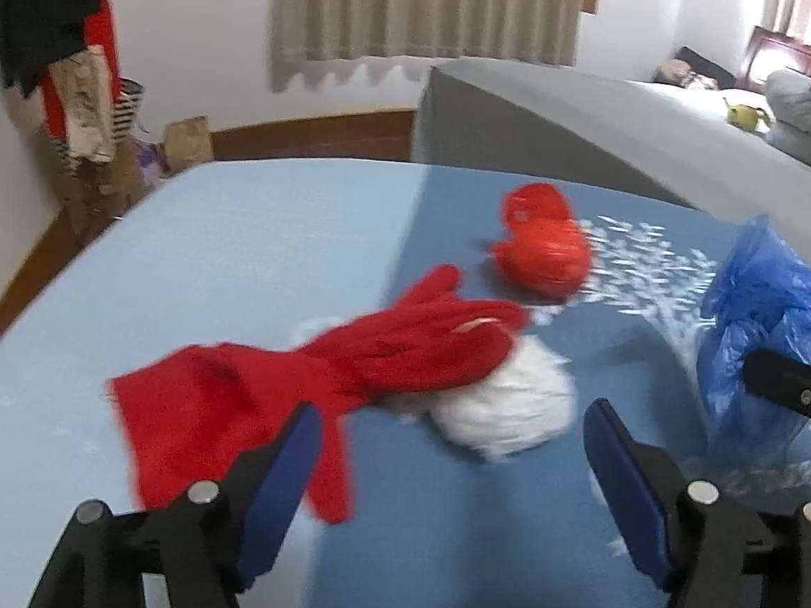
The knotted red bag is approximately 5.4 cm in width.
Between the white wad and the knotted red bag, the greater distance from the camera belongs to the knotted red bag.
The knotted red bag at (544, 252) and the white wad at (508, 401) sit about 10.3 cm from each other.
